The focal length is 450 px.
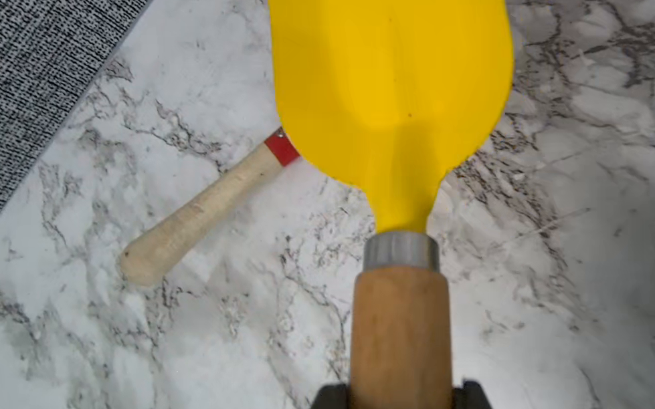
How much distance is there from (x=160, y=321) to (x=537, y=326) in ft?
0.678

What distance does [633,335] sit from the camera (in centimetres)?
15.6

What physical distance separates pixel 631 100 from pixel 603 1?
0.053 meters

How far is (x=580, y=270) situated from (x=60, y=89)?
1.569 ft

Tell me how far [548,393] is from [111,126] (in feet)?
1.108

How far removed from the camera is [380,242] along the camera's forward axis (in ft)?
0.330

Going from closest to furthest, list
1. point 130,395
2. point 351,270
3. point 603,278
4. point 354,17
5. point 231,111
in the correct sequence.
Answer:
1. point 354,17
2. point 603,278
3. point 351,270
4. point 130,395
5. point 231,111

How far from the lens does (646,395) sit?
0.493 feet

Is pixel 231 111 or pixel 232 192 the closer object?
pixel 232 192

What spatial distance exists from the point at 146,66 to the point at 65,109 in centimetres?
16.2

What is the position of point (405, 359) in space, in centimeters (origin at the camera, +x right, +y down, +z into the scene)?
(1.5, 2.6, 8.4)

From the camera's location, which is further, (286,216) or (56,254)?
(56,254)

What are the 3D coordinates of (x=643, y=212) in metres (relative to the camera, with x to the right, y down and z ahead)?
(0.127, 0.003, 0.163)

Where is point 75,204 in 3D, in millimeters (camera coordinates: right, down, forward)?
(-177, -3, 358)

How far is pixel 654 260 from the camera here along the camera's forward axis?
0.158 m

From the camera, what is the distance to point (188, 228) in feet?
0.829

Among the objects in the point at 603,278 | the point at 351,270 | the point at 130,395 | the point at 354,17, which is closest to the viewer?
the point at 354,17

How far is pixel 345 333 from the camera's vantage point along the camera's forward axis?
0.218 meters

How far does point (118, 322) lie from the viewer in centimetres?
29.8

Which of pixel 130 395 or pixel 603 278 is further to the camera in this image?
pixel 130 395

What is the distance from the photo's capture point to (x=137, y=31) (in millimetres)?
389

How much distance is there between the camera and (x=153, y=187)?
321 millimetres
